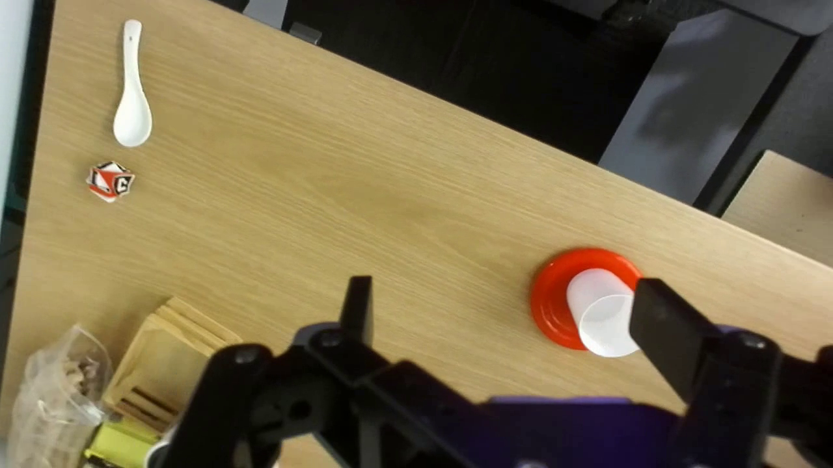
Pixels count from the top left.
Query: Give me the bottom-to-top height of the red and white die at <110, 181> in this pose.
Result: 0.027 m
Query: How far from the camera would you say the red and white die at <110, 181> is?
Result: 0.573 m
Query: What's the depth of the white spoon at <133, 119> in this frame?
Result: 0.561 m
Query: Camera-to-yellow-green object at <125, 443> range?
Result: 0.634 m
